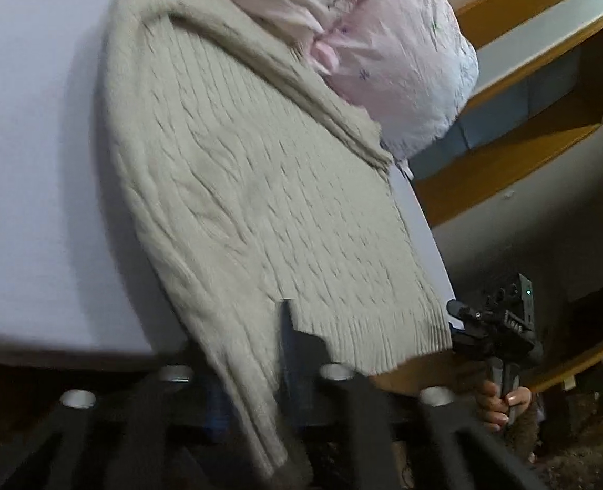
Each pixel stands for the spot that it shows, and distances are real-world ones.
Q: Determine the distance from point (433, 28) to point (92, 229).
A: 69.7cm.
Q: Determine the distance from point (217, 84) to point (81, 241).
A: 15.1cm.
Q: Determine the distance from point (200, 220) to point (246, 149).
A: 7.8cm.
